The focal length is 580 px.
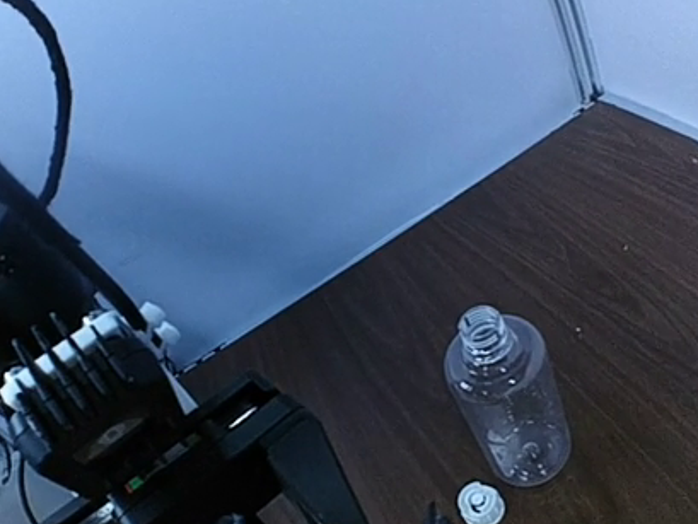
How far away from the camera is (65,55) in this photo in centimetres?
52.5

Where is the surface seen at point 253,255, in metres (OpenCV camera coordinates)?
(-0.119, -0.008, 0.716)

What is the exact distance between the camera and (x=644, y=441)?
0.40 metres

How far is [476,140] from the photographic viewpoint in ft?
2.53

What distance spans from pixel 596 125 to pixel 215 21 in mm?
495

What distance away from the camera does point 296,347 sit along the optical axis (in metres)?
0.65

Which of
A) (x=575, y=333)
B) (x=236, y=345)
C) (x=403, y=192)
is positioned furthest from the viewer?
(x=403, y=192)

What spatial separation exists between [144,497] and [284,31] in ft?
1.82

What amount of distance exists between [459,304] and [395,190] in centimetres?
21.8

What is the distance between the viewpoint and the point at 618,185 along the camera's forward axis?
61.1 centimetres

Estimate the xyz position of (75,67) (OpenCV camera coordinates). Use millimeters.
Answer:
(-284, -202, 535)

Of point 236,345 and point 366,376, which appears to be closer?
point 366,376

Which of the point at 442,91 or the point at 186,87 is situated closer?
the point at 186,87

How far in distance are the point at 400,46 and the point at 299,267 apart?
0.31 m

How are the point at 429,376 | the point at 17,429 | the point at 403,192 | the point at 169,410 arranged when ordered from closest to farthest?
the point at 17,429
the point at 169,410
the point at 429,376
the point at 403,192

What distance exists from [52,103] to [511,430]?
1.755 ft

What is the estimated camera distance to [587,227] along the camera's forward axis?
1.931ft

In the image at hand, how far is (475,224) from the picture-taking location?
0.67m

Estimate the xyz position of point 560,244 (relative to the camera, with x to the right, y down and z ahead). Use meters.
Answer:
(0.224, -0.017, 0.587)

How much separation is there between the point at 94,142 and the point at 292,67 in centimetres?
23.7

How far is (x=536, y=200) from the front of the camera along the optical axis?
0.65 m

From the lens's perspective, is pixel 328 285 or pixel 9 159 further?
pixel 328 285

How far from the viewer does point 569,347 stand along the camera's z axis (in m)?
0.49
